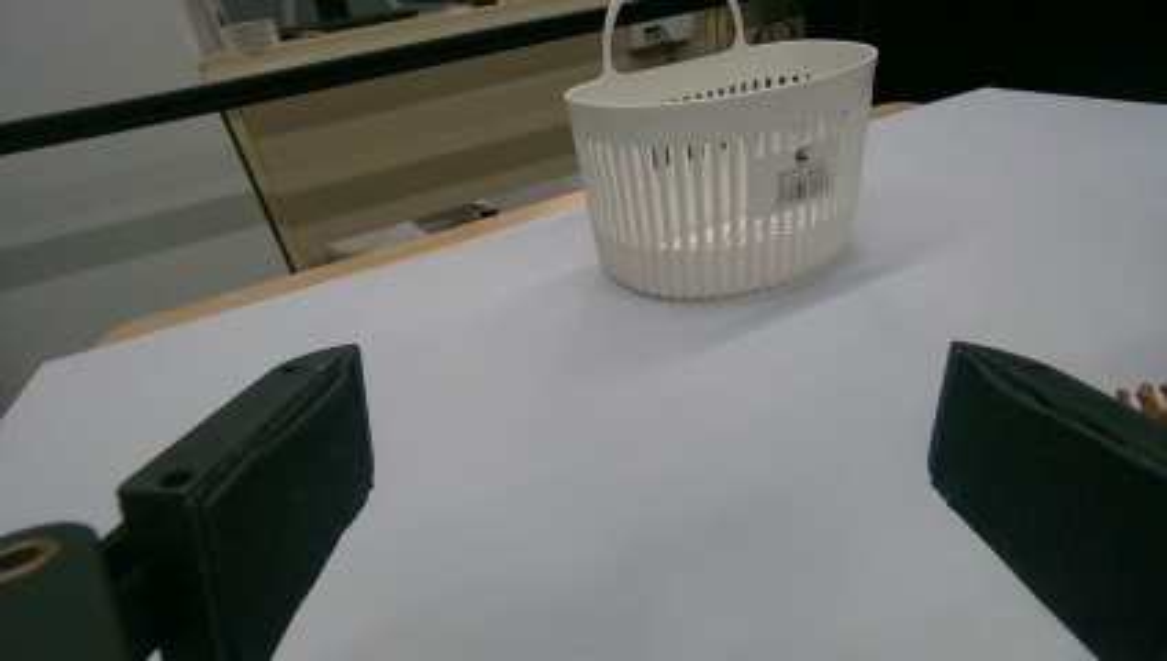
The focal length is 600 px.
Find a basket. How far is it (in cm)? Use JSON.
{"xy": [730, 177], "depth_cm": 26.8}
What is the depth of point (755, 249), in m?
0.29
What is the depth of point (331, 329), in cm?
34.7
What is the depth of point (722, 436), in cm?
22.3
